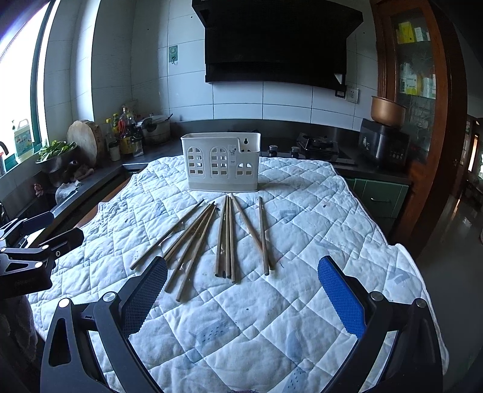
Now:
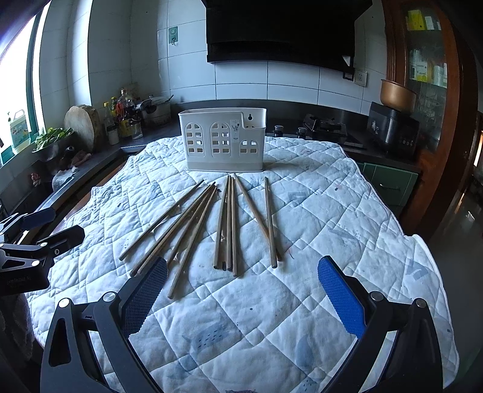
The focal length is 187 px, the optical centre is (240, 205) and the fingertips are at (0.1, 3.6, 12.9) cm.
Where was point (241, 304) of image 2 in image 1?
[239, 305]
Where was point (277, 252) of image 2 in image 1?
[269, 262]
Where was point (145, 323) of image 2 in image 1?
[154, 322]
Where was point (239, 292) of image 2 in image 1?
[237, 295]
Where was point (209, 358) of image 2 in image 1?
[212, 350]
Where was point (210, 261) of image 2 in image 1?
[212, 269]
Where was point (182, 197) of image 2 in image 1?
[185, 215]
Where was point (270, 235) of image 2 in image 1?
[263, 248]
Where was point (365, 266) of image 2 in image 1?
[348, 273]
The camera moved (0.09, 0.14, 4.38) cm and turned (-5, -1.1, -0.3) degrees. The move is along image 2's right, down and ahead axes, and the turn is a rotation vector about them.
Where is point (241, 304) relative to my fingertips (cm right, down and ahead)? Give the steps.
In image 1: (239, 305)
Lens distortion: too large to triangulate
Estimated depth ≈ 18.6 cm
Right of the camera ≈ 0.1 cm
Down from the camera ≈ 11.0 cm
Offset = (right, down, depth) − fingertips = (0.1, 11.0, 18.6) − (0.1, 3.6, 12.9) = (0.0, 7.4, 5.7) cm
Between the fingers? no
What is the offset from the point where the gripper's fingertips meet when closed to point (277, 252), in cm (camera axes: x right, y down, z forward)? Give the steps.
In image 1: (269, 262)
Lens distortion: small
With the camera's turn undone = (269, 262) rotated by (5, 1.1, 0.3) degrees = (272, 245)
Shift in y = 245 − 252 = -7 px, too small to triangulate
Estimated depth ≈ 24.5 cm
Right of the camera ≈ 5.0 cm
Down from the camera ≈ 6.4 cm
Offset = (right, down, depth) − fingertips = (5.0, 6.4, 24.5) − (0.1, 3.6, 12.9) = (4.9, 2.8, 11.6) cm
Between the fingers? no
